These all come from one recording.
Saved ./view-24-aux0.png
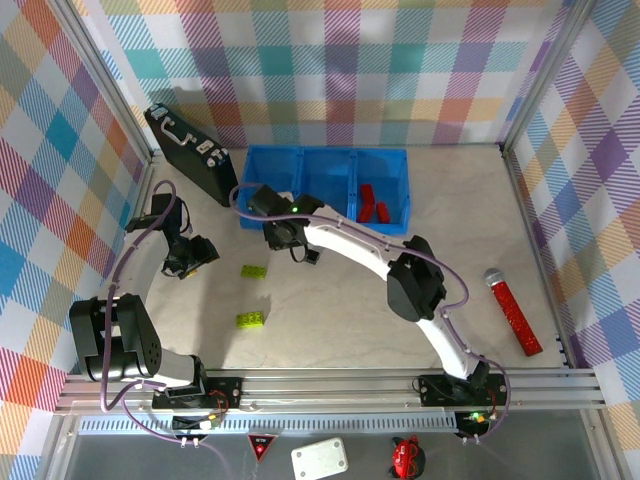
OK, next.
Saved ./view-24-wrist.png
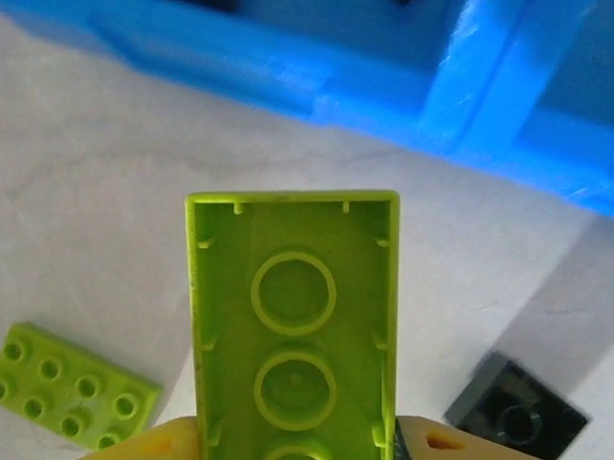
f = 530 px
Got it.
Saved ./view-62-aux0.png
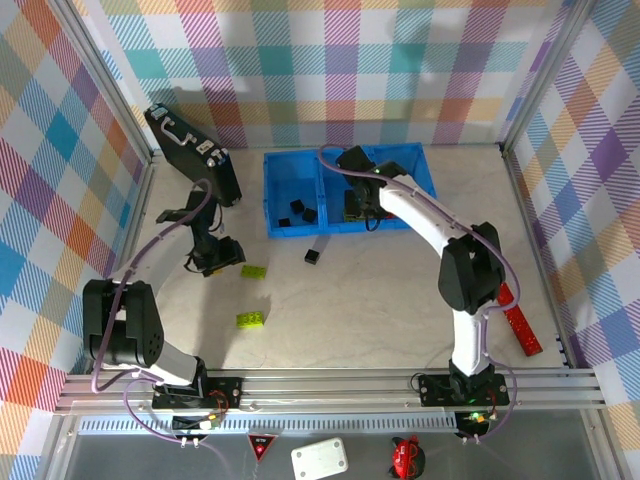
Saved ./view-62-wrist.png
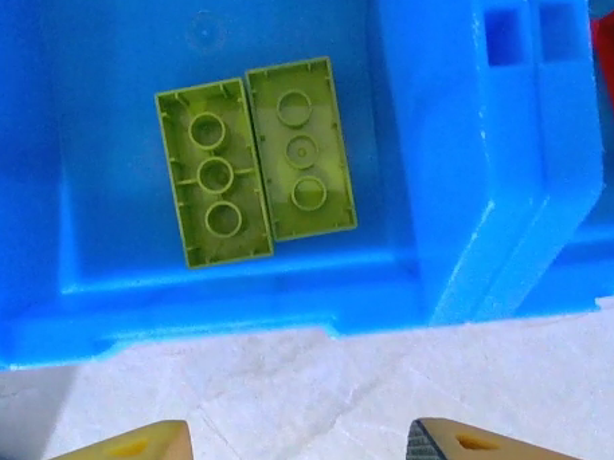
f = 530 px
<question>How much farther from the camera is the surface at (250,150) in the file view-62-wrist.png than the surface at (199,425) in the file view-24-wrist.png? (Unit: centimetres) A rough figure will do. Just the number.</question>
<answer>11</answer>
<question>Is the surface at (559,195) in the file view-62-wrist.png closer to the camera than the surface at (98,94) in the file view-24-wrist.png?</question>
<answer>Yes.</answer>
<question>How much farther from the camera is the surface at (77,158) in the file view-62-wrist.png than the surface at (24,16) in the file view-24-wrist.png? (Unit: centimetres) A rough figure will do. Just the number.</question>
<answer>5</answer>
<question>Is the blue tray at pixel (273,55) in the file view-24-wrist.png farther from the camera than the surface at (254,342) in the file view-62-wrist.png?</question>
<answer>No.</answer>
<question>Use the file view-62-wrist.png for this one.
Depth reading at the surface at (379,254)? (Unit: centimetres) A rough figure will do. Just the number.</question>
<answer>20</answer>
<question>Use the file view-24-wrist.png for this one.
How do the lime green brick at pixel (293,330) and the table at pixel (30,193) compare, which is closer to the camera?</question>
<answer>lime green brick</answer>
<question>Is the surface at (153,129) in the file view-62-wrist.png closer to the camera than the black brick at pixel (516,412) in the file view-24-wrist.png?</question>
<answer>No.</answer>
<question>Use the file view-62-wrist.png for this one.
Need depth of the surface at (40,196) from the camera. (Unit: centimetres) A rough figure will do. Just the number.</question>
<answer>19</answer>
